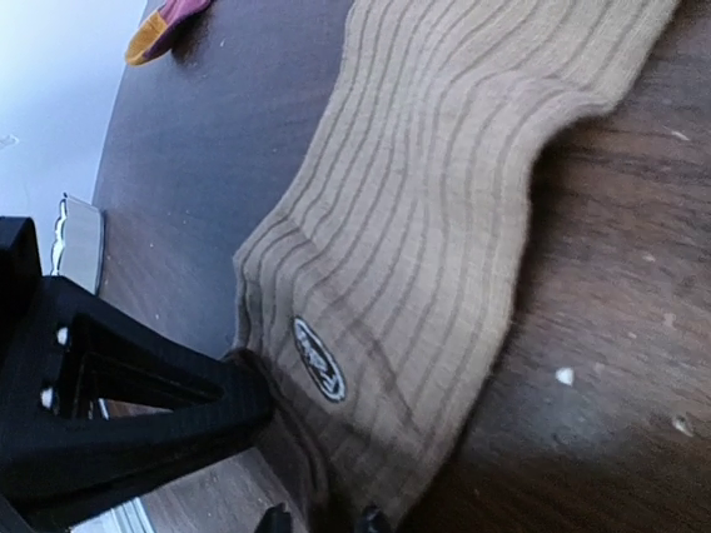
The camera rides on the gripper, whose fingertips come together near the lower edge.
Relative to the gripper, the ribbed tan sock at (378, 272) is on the right.
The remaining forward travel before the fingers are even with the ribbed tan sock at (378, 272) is 2.6 centimeters.
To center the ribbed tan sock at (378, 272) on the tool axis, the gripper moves 1.2 centimeters to the right and 5.4 centimeters up.
